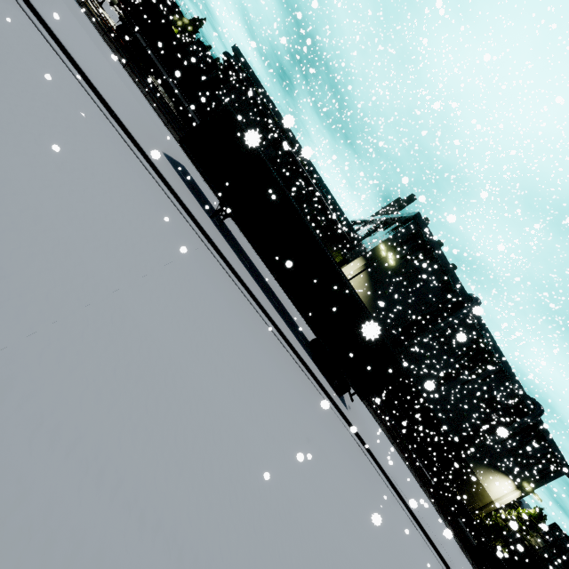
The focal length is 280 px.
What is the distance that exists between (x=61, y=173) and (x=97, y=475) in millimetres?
5384

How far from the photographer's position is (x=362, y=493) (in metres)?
9.70

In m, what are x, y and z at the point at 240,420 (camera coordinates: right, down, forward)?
(-0.90, 2.76, 5.80)

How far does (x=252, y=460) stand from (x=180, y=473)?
1917 millimetres

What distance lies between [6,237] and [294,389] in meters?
8.66

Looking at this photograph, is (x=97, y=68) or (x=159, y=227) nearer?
(x=159, y=227)

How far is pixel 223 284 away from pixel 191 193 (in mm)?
5567

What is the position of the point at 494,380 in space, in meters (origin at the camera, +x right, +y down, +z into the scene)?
(26.93, 12.24, 36.44)

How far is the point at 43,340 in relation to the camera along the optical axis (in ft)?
10.5

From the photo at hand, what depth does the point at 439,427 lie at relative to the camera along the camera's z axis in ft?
124

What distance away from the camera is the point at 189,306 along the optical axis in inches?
269

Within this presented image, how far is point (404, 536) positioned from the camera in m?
11.1

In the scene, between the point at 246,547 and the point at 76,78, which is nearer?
the point at 246,547

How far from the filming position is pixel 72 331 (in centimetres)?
361

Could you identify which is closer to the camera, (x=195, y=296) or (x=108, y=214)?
(x=108, y=214)

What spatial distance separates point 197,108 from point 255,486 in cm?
2645

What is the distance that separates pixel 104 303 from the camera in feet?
14.4

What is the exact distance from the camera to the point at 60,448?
273 cm

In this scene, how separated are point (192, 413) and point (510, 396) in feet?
152

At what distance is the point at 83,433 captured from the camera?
2.99m

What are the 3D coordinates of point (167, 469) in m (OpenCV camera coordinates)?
(-1.48, 2.35, 3.61)

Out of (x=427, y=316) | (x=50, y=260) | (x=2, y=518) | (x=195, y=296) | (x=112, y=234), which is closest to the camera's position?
(x=2, y=518)

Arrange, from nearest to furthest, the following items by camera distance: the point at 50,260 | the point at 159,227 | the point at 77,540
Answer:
the point at 77,540
the point at 50,260
the point at 159,227
